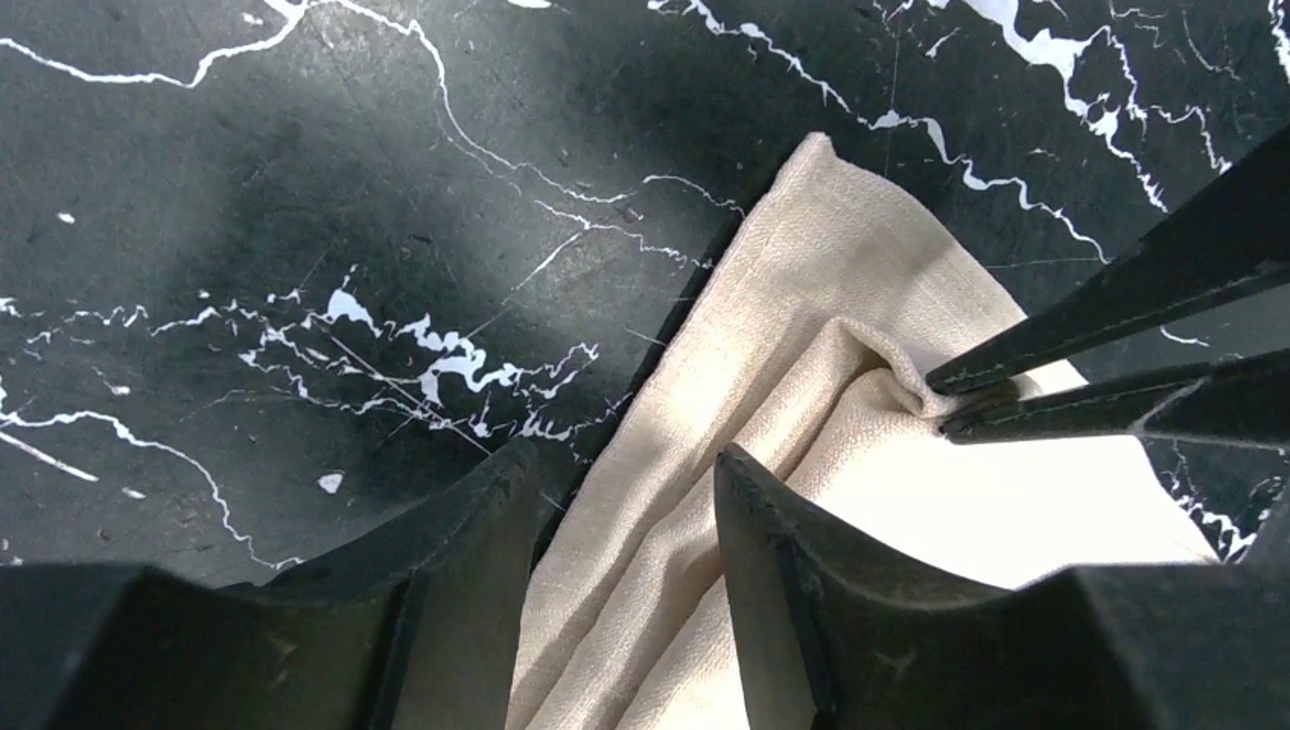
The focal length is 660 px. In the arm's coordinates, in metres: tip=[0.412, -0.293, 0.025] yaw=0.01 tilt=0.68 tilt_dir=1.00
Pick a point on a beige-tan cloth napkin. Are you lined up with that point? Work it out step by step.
Beige-tan cloth napkin: pixel (848, 297)
Going straight down, the gripper lands at: (608, 435)
Gap right in the image ≈ 0.063 m
Gap up in the image ≈ 0.030 m
Image right, in the arm's axes = (cos(yaw), sin(yaw)) = (cos(0.01), sin(0.01)) = (1.000, 0.010)
Image up, in the arm's axes = (-sin(yaw), cos(yaw)) = (-0.010, 1.000)
Move = gap right · image right + gap up · image up = 0.063 · (1.000, 0.010) + 0.030 · (-0.010, 1.000) = (0.063, 0.031) m
New position = tip + move = (0.412, -0.293) + (0.063, 0.031) = (0.475, -0.262) m
Length of the move = √(0.063² + 0.031²) = 0.070 m
Lined up (within 0.02 m)? 0.070 ≥ 0.02, so no
